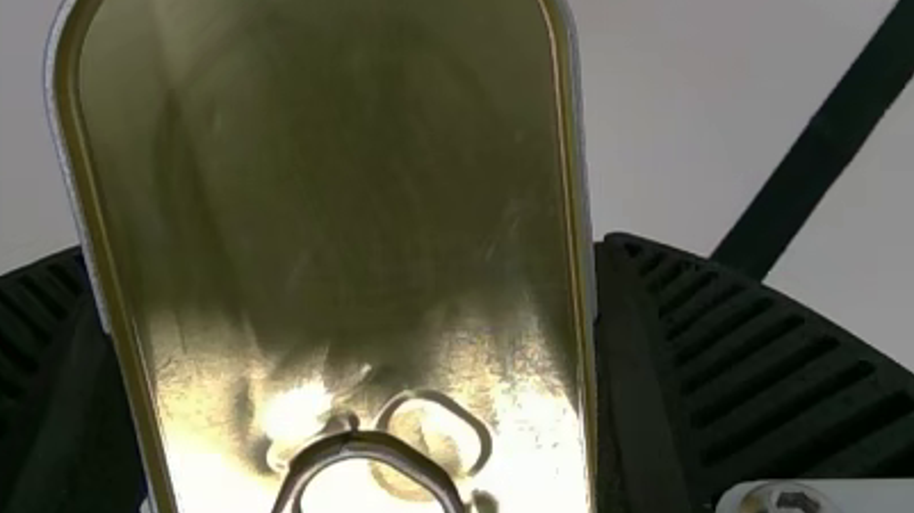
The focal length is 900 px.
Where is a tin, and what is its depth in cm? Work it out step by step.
Pixel: (329, 156)
Endpoints: (102, 322), (590, 279)
Size in the image = sqrt((590 - 102)^2 + (322 - 279)^2) = 490 px
True size: about 5.3 cm
Distance from the camera = focal length * true size / size in the image = 900 * 5.3 / 490 = 9.7 cm
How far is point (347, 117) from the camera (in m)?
0.097
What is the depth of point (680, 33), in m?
0.262
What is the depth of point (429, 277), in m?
0.100
